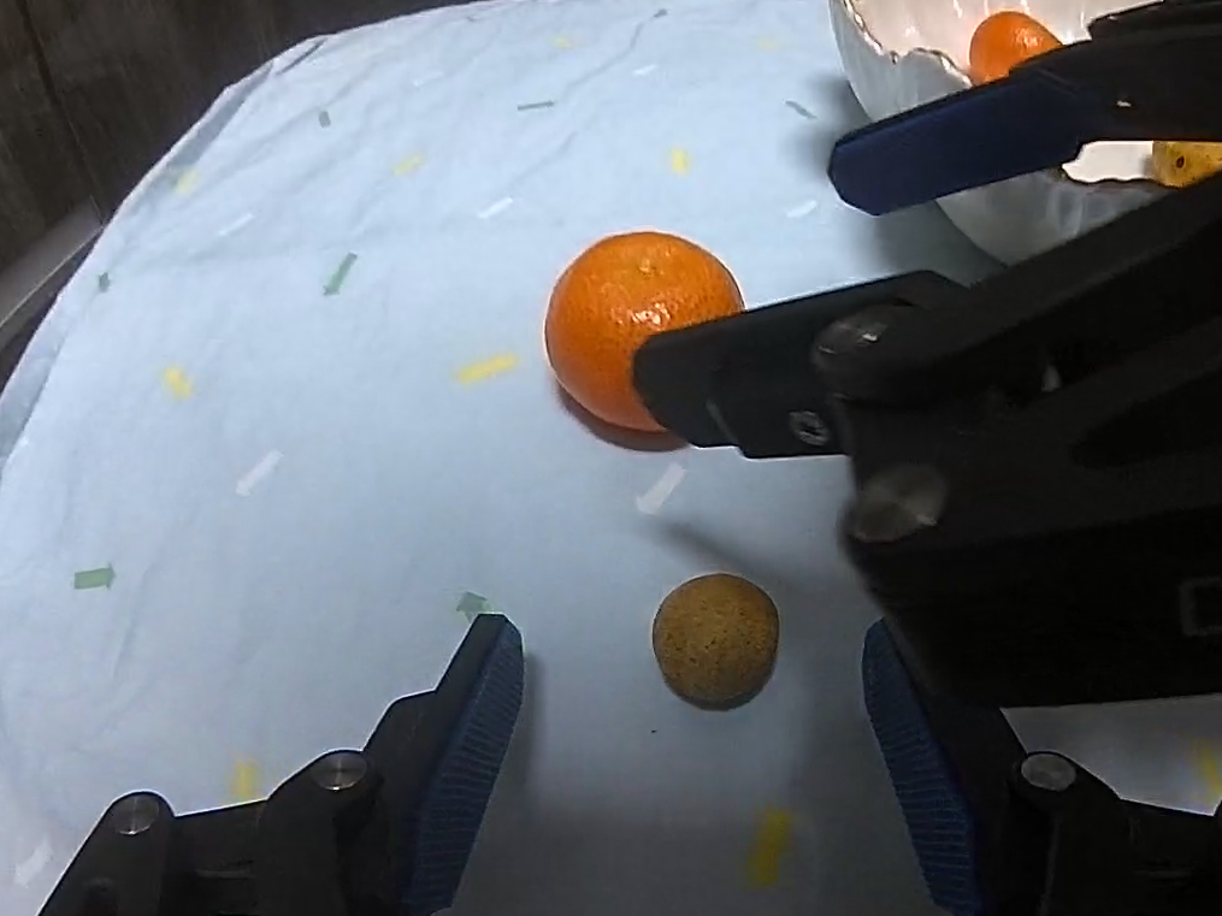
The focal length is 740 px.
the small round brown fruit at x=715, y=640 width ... 0.02 m
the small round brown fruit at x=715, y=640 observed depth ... 0.12 m
